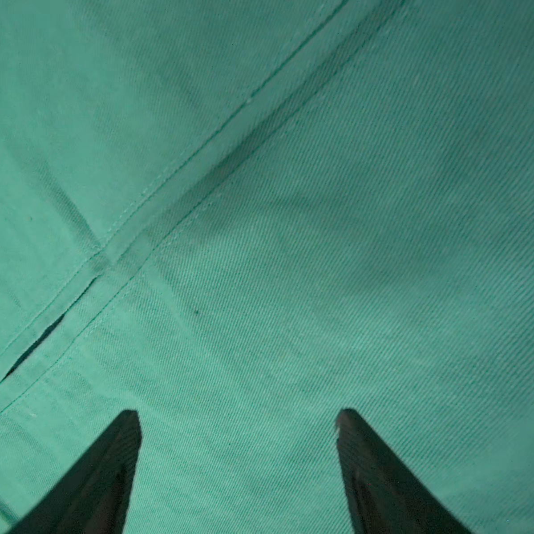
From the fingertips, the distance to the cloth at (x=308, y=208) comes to 0.086 m.
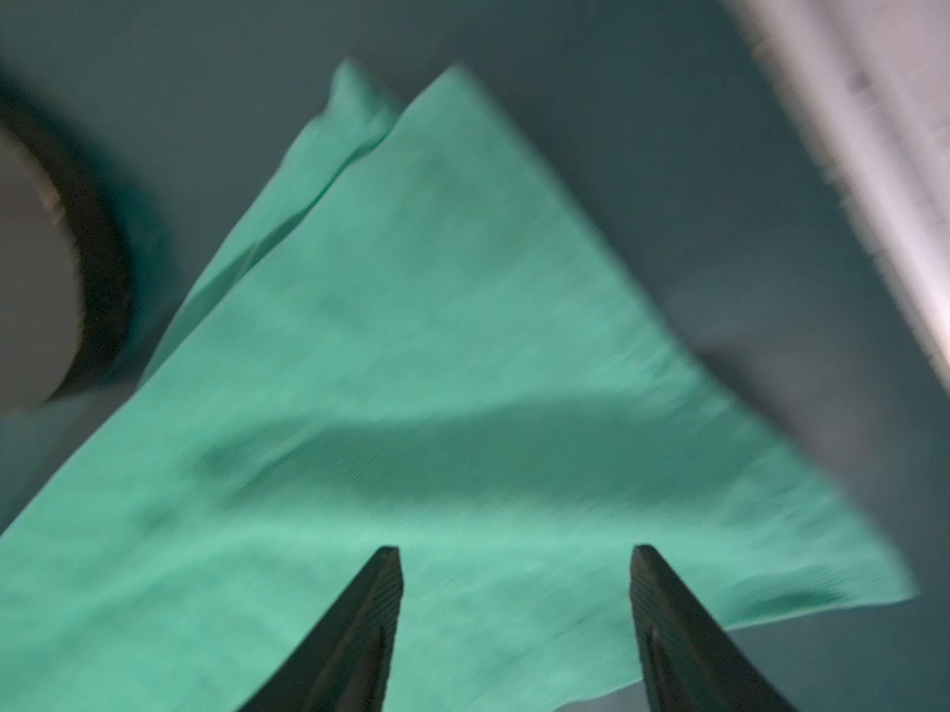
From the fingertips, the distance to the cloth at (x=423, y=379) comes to 0.081 m.
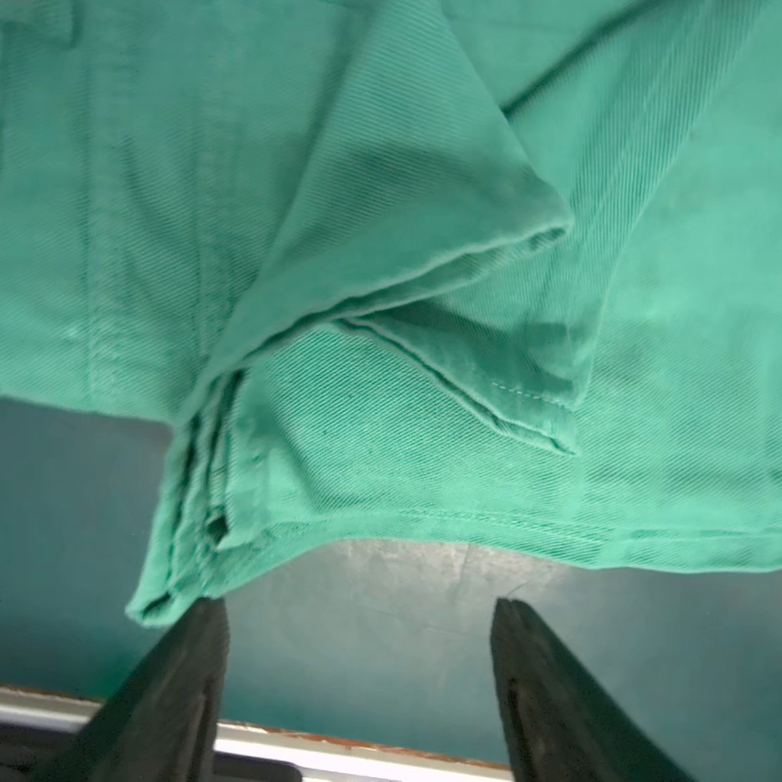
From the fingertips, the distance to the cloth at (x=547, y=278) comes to 0.137 m.
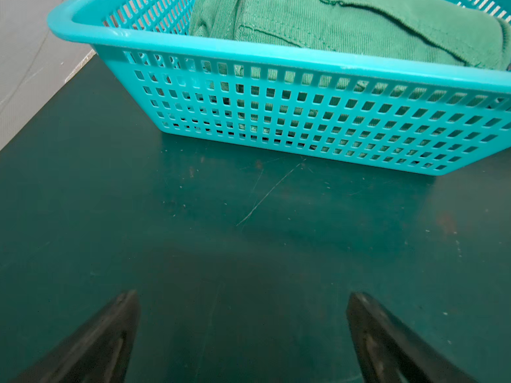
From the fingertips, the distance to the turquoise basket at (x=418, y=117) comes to 0.147 m.
